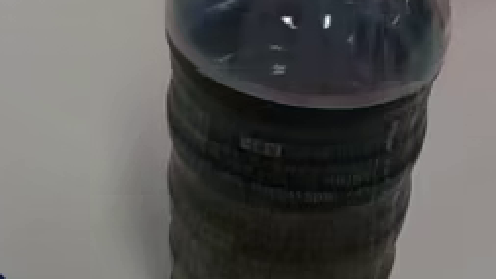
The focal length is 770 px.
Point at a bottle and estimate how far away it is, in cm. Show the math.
Pixel: (308, 36)
Opposite edges: (171, 60), (442, 60)
Size in the image = 442 − 171 = 271 px
Real size ≈ 6.1 cm
Depth = focal length × real size / size in the image = 770 × 6.1 / 271 = 17.3 cm
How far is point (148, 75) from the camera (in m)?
0.357
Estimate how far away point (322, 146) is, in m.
0.168
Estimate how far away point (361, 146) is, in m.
0.171
